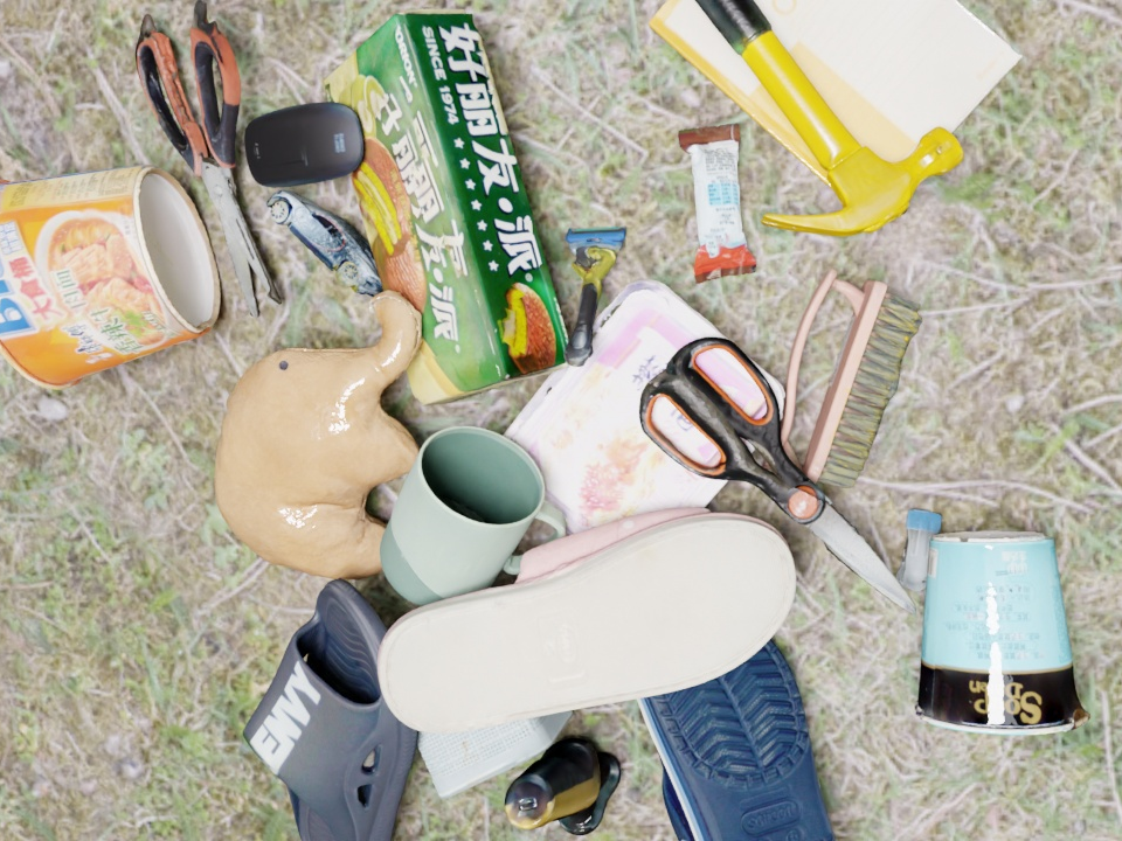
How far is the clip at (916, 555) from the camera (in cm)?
74.6
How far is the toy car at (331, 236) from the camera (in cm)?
76.4
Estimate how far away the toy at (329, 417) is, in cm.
73.6
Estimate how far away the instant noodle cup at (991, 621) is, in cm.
70.4
